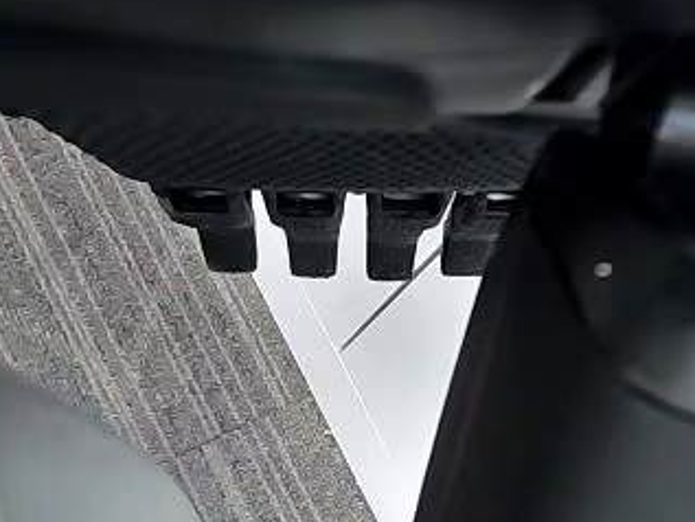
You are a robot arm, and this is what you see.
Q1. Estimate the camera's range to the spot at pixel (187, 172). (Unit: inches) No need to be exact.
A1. 3 inches

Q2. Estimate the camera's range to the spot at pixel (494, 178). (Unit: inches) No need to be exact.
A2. 3 inches

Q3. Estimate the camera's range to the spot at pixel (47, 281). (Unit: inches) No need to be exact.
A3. 22 inches

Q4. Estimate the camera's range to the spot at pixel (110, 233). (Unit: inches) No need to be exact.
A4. 24 inches

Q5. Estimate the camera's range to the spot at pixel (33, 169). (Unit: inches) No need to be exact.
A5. 24 inches

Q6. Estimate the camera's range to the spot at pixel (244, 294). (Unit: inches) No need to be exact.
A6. 24 inches

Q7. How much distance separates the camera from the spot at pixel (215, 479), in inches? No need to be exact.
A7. 21 inches

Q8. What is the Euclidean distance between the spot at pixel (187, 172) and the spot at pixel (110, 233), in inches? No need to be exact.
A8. 22 inches

